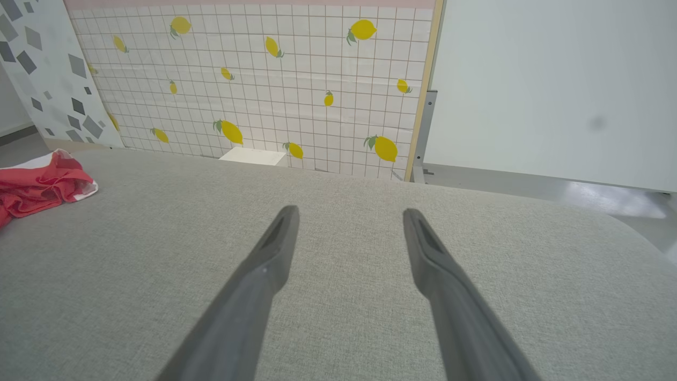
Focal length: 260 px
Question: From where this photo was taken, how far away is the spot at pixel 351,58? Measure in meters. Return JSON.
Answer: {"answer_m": 0.786}

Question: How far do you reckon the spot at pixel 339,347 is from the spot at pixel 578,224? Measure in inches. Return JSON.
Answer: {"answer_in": 14.8}

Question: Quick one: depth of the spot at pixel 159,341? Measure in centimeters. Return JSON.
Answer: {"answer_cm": 21.4}

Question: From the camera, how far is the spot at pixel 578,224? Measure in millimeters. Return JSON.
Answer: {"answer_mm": 363}

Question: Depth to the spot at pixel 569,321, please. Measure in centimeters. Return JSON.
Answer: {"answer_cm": 23.2}

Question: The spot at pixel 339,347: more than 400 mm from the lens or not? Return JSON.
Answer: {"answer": false}

